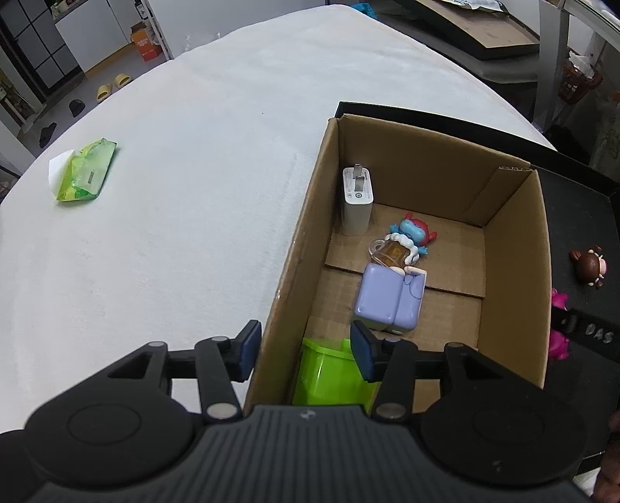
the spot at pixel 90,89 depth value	143.7 cm
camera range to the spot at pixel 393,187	22.2 cm
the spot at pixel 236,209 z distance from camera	27.5 cm
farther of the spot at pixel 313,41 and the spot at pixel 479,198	the spot at pixel 313,41
